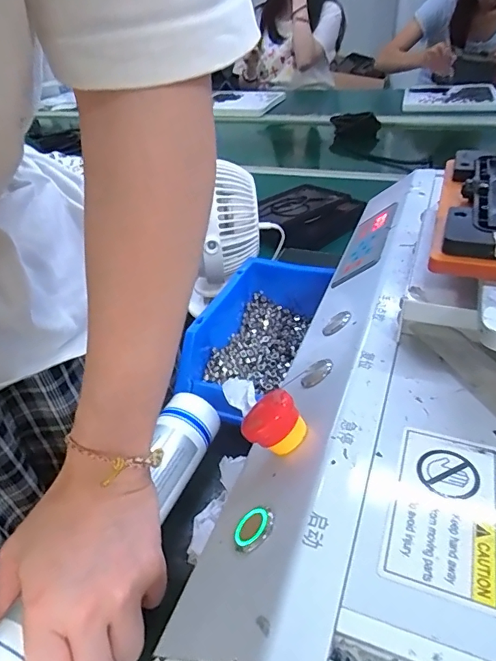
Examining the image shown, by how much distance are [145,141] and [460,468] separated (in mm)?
190

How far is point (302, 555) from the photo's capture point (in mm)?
160

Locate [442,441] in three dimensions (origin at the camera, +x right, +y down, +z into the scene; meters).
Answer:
(0.082, 0.047, 0.193)

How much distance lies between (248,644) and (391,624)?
45mm

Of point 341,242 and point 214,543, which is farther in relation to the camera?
point 341,242

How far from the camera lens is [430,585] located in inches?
5.85

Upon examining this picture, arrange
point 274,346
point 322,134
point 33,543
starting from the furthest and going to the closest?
point 322,134
point 274,346
point 33,543

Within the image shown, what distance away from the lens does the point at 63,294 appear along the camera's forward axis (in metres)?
0.352

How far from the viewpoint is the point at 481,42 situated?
1790 millimetres

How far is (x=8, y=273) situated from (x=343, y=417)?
0.228 metres

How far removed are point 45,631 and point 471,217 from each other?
0.997 feet

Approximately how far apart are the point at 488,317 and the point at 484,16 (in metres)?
2.093

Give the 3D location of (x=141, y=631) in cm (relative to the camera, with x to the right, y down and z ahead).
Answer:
(-6.1, 17.4, 26.2)

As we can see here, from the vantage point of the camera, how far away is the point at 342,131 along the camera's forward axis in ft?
4.204

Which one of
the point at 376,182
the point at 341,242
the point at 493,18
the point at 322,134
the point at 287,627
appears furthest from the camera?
the point at 322,134

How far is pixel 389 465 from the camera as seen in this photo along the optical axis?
0.614ft

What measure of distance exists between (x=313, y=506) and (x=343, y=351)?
107mm

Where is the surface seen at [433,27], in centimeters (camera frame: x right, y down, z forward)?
(74.8, -122.0, 184.6)

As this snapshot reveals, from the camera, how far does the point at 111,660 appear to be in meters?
0.242

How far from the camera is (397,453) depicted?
191 mm

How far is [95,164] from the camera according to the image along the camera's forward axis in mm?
221

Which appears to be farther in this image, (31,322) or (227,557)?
(31,322)
